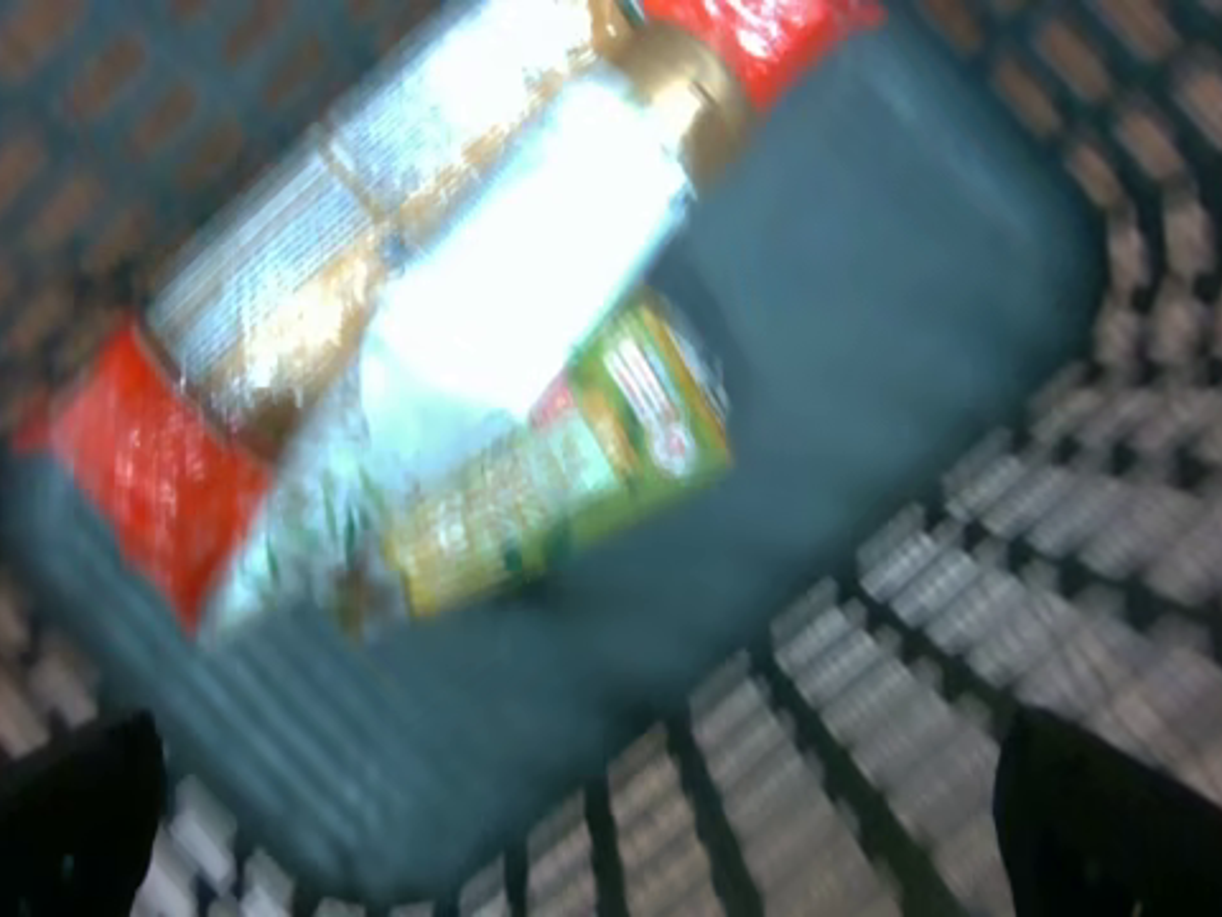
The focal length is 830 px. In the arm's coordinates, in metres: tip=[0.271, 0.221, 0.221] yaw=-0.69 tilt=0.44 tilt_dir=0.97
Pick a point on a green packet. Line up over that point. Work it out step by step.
Green packet: pixel (617, 449)
Spot straight below the gripper: (585, 544)
Error right in the image ≈ 0.010 m
Error up in the image ≈ 0.034 m
Image right, in the arm's axes = (cos(yaw), sin(yaw)) = (cos(-0.69), sin(-0.69)) = (0.771, -0.637)
Image up, in the arm's axes = (-sin(yaw), cos(yaw)) = (0.637, 0.771)
Move = error right * image right + error up * image up = 0.010 * (0.771, -0.637) + 0.034 * (0.637, 0.771) = (0.029, 0.020) m
Goal = tip + move = (0.271, 0.221) + (0.029, 0.020) = (0.300, 0.241) m
Length of the move = sqrt(0.029^2 + 0.020^2) = 0.035 m
Lined up before moving (within 0.02 m)? 0.035 >= 0.02, so no
